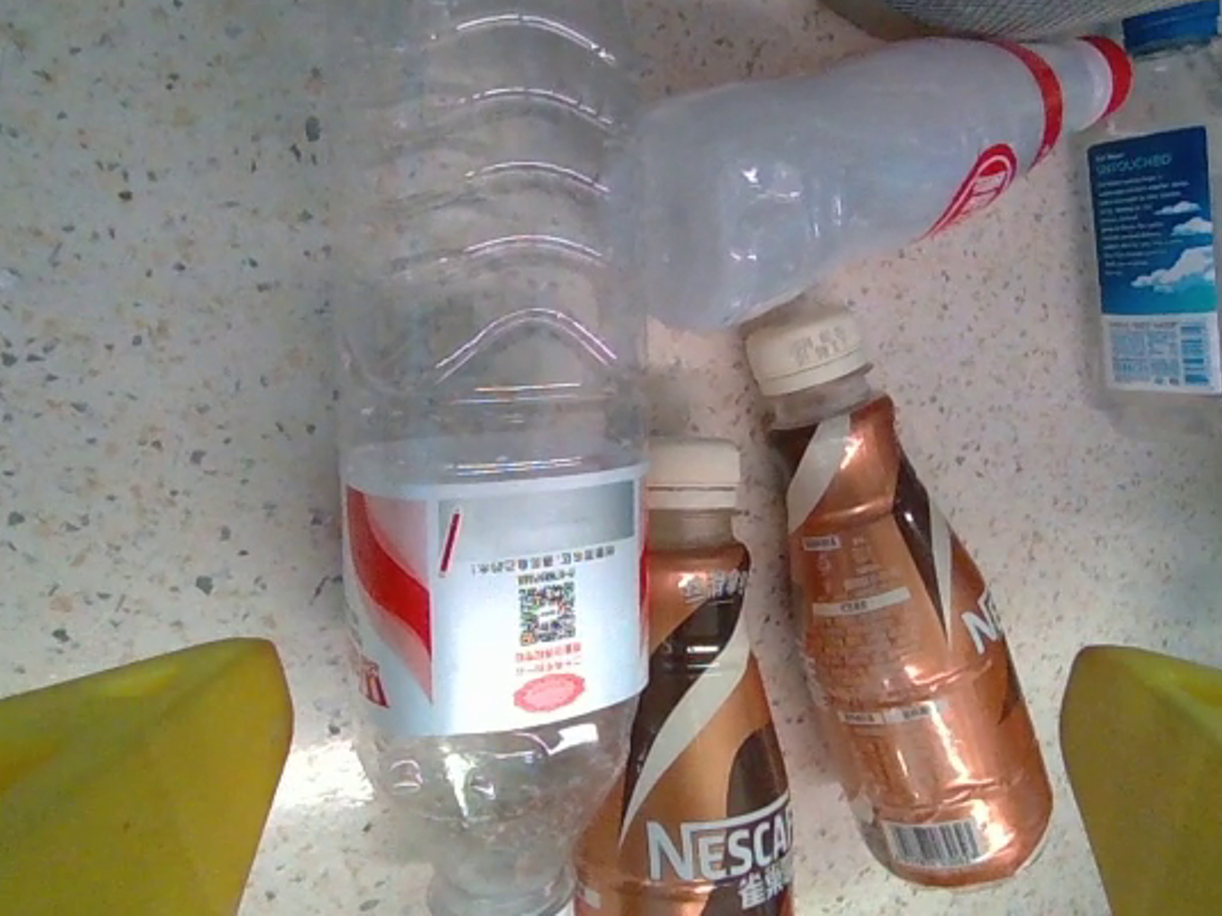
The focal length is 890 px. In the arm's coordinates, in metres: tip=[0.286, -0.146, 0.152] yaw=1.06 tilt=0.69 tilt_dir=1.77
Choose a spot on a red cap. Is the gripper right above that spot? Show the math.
Red cap: at (1122, 81)
Where the gripper would land: (441, 540)
Gap right in the picture ≈ 0.243 m
Gap up in the picture ≈ 0.123 m
Picture right, in the arm's axes = (cos(yaw), sin(yaw)) = (cos(1.06), sin(1.06)) = (0.489, 0.872)
Picture up, in the arm's axes = (-sin(yaw), cos(yaw)) = (-0.872, 0.489)
Move = gap right · picture right + gap up · picture up = 0.243 · (0.489, 0.872) + 0.123 · (-0.872, 0.489) = (0.012, 0.272) m
New position = tip + move = (0.286, -0.146) + (0.012, 0.272) = (0.298, 0.126) m
Distance to move = √(0.012² + 0.272²) = 0.272 m
Lined up (within 0.02 m)? 0.272 ≥ 0.02, so no
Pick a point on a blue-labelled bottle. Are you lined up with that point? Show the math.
Blue-labelled bottle: at (1163, 209)
Where the gripper would land: (441, 540)
Gap right in the picture ≈ 0.257 m
Gap up in the picture ≈ 0.080 m
Picture right, in the arm's axes = (cos(yaw), sin(yaw)) = (cos(1.06), sin(1.06)) = (0.489, 0.872)
Picture up, in the arm's axes = (-sin(yaw), cos(yaw)) = (-0.872, 0.489)
Move = gap right · picture right + gap up · picture up = 0.257 · (0.489, 0.872) + 0.080 · (-0.872, 0.489) = (0.056, 0.263) m
New position = tip + move = (0.286, -0.146) + (0.056, 0.263) = (0.342, 0.117) m
Distance to move = √(0.056² + 0.263²) = 0.269 m
Lined up (within 0.02 m)? 0.269 ≥ 0.02, so no
